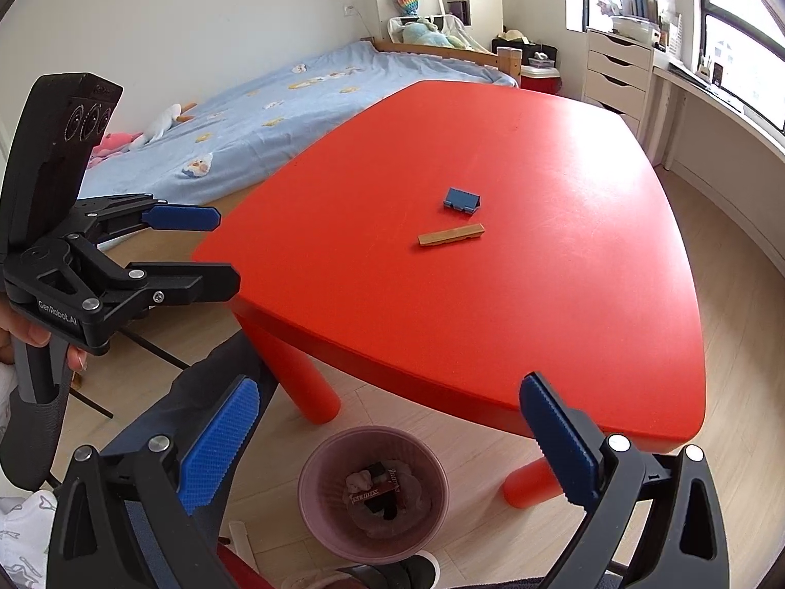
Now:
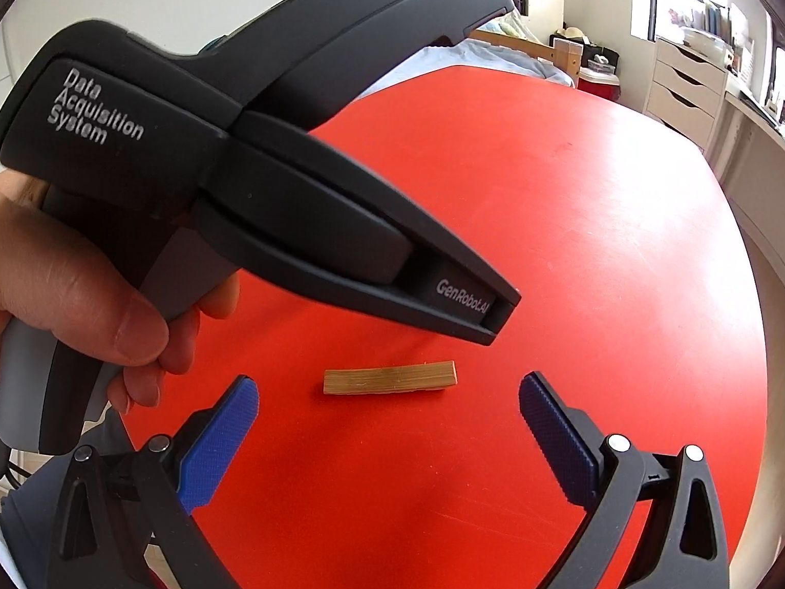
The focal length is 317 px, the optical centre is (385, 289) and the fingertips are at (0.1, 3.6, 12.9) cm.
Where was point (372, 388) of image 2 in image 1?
[444, 239]
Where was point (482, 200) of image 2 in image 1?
[469, 162]
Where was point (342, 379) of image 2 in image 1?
[428, 237]
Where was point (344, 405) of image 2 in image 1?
[432, 250]
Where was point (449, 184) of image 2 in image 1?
[447, 156]
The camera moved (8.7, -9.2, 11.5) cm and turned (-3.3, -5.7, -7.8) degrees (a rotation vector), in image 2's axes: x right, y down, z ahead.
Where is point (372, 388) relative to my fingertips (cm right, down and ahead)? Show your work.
In image 1: (444, 239)
Lens distortion: small
Corrected for the turn = (444, 239) rotated by (3.3, 5.7, 7.8) degrees = (486, 230)
Shift in y = 230 - 388 = -158 px
Pixels from centre = 230 - 289 = -59 px
Depth = (focal length * move down - pixels from centre * move ahead) / shift = (317 * (-9.2) - (-59) * 11.5) / (-158) = (-2916.4 - (-678.5)) / (-158) = -2237.9 / (-158) = 14.2 cm
Right of the camera ≈ -0.6 cm
Down from the camera ≈ 4.6 cm
From the fingertips = (right, down, depth) - fingertips = (-0.6, 4.6, 14.2) - (0.1, 3.6, 12.9) = (-0.7, 1.0, 1.3) cm
Between the fingers? maybe
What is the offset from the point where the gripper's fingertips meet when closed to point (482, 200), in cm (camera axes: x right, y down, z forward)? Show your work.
In image 1: (469, 162)
Lens distortion: too large to triangulate
Depth by eye ≈ 21.7 cm
Right of the camera ≈ 7.1 cm
Down from the camera ≈ -6.5 cm
From the fingertips = (right, down, depth) - fingertips = (7.1, -6.5, 21.7) - (0.1, 3.6, 12.9) = (7.0, -10.1, 8.8) cm
Between the fingers? no
